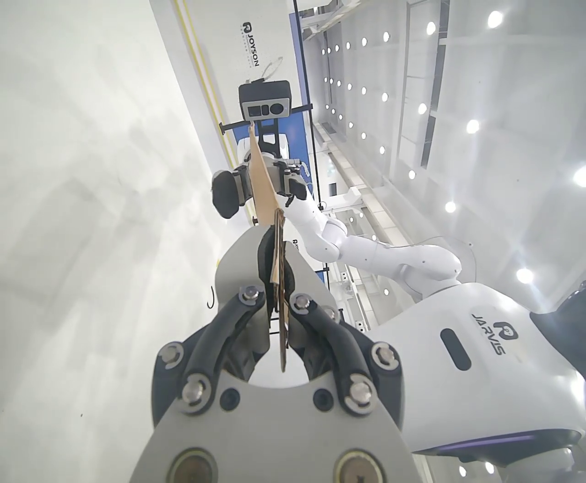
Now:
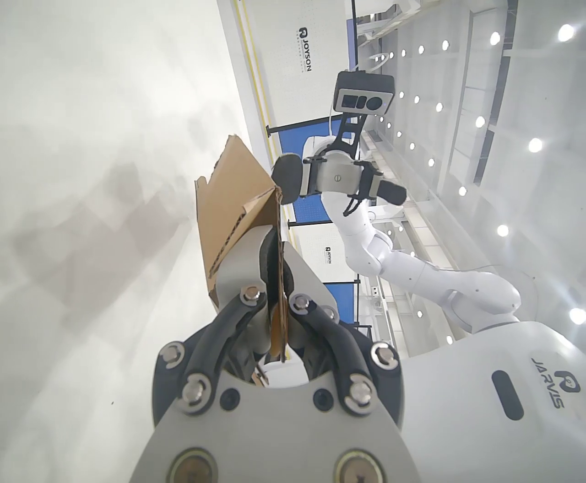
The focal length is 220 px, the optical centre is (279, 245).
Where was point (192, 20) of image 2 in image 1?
[125, 24]
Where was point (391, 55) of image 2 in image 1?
[336, 48]
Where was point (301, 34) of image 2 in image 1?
[245, 29]
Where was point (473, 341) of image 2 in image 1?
[423, 306]
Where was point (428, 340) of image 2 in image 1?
[397, 315]
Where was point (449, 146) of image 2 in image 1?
[397, 133]
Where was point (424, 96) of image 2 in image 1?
[370, 87]
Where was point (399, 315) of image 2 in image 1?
[368, 296]
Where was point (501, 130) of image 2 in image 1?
[441, 115]
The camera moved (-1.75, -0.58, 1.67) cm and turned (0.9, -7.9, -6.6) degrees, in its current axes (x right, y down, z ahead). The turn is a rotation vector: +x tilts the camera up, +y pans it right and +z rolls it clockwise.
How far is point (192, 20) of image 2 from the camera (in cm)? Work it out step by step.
Same point in image 1: (125, 24)
Lens distortion: too large to triangulate
Depth ≈ 33.3 cm
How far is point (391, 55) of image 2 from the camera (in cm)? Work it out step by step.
Same point in image 1: (336, 48)
Lens distortion: too large to triangulate
Depth ≈ 553.2 cm
